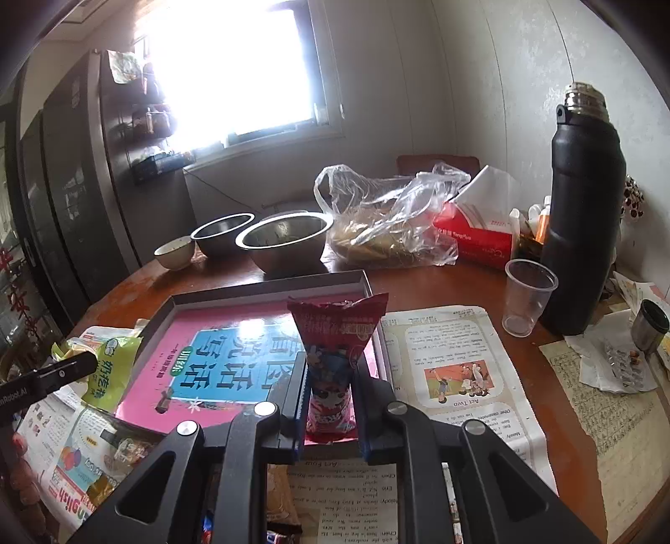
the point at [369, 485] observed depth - 147 mm
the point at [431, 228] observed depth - 330 mm
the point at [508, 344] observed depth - 235 mm
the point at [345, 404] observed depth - 111 mm
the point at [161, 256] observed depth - 503 mm
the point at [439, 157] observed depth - 1005 mm
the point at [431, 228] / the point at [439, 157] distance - 941 mm
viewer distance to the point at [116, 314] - 409 mm
